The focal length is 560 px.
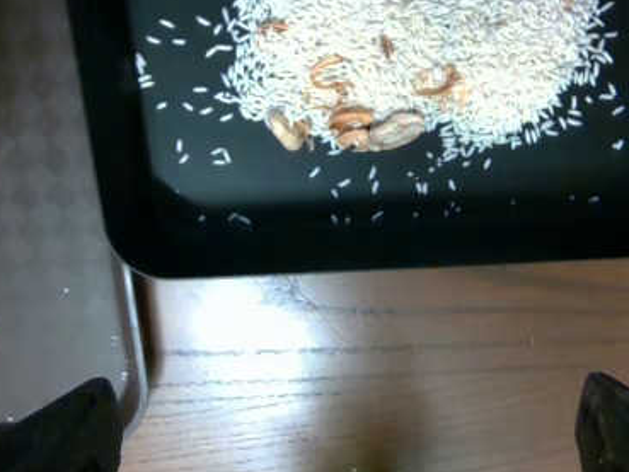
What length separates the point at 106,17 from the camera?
239mm

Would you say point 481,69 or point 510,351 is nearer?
point 481,69

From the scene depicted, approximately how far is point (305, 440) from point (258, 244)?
124 mm

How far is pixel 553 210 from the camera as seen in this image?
269 mm

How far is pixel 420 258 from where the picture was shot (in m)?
0.253

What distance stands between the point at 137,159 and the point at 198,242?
1.92 inches

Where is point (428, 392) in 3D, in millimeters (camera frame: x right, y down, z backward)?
(64, 87, -306)

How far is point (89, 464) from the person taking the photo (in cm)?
9.2

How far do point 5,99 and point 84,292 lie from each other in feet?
0.328

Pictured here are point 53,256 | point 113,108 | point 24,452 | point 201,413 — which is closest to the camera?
point 24,452

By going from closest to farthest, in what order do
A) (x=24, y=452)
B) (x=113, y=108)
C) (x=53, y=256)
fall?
(x=24, y=452)
(x=113, y=108)
(x=53, y=256)

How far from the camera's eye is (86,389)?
0.310ft

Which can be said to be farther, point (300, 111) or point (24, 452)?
point (300, 111)

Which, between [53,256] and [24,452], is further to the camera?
[53,256]

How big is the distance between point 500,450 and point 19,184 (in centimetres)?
29.4

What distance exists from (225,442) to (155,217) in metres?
0.137

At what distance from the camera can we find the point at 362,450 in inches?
12.54

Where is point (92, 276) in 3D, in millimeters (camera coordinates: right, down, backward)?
(-112, 21, -287)

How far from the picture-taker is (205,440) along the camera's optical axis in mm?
319

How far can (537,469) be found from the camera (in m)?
0.320

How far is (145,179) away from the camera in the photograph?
267 mm

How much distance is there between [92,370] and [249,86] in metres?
0.175

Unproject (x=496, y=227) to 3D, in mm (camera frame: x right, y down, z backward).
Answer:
(90, -4, -269)
